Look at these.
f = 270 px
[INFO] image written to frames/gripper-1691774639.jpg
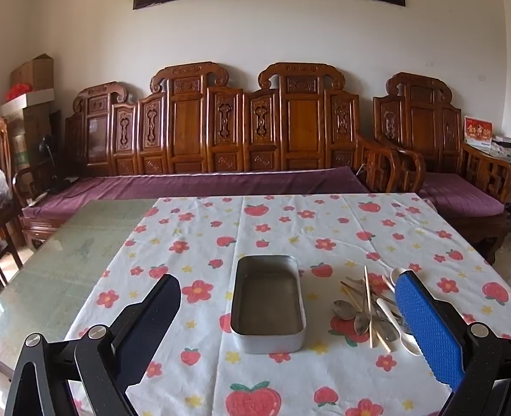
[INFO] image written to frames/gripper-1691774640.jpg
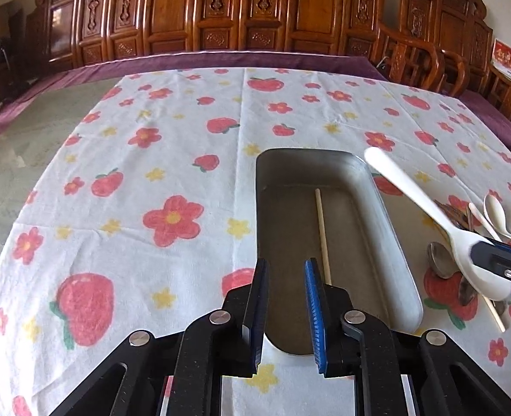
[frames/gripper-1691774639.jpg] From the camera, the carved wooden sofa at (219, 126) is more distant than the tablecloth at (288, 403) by 123 centimeters.
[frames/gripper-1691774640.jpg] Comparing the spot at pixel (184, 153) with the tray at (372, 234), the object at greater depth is the spot at pixel (184, 153).
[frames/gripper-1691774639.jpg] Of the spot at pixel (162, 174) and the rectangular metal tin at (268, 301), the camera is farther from the spot at pixel (162, 174).
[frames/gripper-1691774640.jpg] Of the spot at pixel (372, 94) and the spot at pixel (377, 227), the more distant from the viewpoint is the spot at pixel (372, 94).
